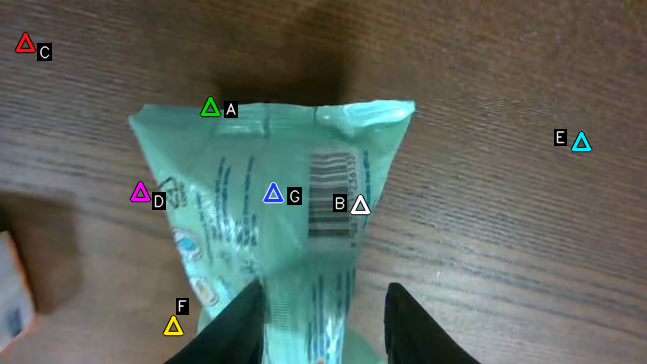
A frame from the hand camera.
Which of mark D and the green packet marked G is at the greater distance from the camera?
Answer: Mark D.
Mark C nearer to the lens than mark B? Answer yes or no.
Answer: No.
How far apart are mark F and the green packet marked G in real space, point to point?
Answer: 11.1 centimeters.
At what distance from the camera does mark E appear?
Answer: 12.6 centimeters.
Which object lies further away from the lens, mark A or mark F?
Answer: Mark F.
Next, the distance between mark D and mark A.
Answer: 4.6 centimeters.
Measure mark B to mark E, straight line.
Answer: 10.1 centimeters.
